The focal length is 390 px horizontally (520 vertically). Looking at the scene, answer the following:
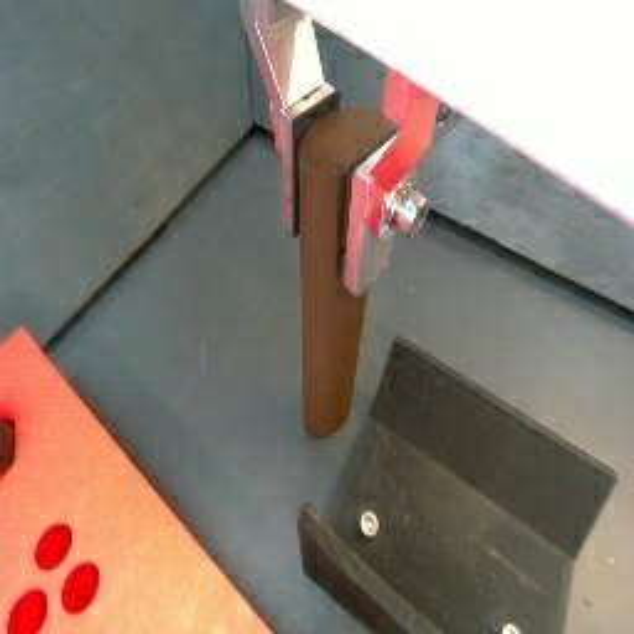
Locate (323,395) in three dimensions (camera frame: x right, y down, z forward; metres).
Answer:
(0.007, 0.031, 0.212)

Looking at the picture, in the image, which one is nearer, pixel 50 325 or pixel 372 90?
pixel 50 325

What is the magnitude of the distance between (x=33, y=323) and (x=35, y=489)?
12.0 cm

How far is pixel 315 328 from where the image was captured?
179 mm

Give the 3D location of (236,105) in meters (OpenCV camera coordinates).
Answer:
(-0.070, -0.155, 0.372)

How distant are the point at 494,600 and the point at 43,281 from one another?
1.025 feet

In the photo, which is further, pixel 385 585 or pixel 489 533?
pixel 489 533

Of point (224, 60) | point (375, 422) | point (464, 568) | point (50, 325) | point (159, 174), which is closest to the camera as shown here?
point (464, 568)

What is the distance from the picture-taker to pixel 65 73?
27.9 cm

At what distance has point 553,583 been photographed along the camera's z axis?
194 millimetres

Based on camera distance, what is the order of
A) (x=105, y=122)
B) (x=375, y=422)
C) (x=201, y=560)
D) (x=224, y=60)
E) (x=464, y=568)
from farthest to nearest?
1. (x=224, y=60)
2. (x=105, y=122)
3. (x=375, y=422)
4. (x=464, y=568)
5. (x=201, y=560)

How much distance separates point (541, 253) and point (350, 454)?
0.184 m

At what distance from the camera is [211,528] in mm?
215

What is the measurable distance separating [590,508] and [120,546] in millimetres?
224

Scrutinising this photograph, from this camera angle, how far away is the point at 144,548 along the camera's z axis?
0.164 metres

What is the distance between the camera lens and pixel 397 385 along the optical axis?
0.749 ft

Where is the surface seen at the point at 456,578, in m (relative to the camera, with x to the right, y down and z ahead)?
(0.075, 0.099, 0.195)

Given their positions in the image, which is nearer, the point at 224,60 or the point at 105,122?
the point at 105,122

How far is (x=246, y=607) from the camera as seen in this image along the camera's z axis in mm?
153

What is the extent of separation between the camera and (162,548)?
16.4cm

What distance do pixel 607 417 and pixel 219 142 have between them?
1.118 feet

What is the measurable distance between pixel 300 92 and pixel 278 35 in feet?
0.058

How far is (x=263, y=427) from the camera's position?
0.794ft
